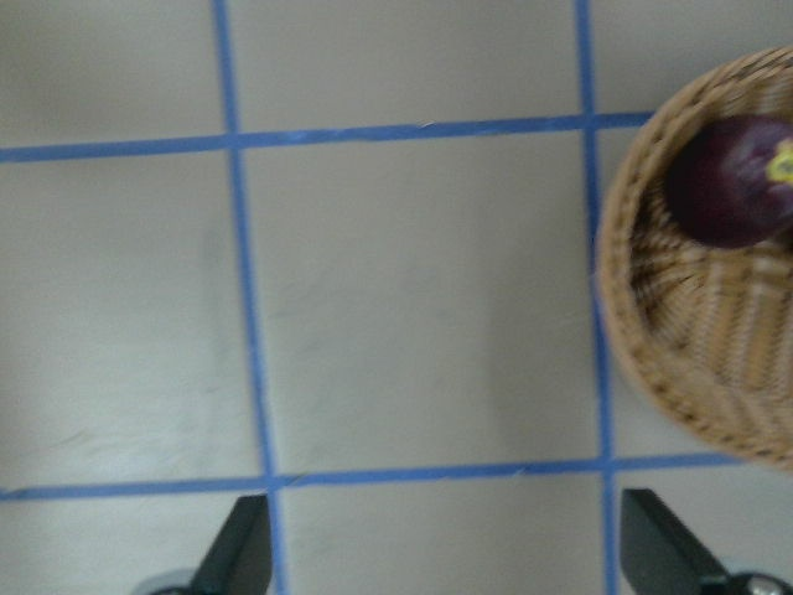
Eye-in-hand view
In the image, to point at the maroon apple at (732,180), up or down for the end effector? up
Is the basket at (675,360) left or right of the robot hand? right
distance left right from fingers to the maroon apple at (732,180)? 17.8 centimetres to the right
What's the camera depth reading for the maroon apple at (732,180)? approximately 33.0 centimetres
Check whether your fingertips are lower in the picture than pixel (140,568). no
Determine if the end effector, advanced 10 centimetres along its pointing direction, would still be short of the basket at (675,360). yes
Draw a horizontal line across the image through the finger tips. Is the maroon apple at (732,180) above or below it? above
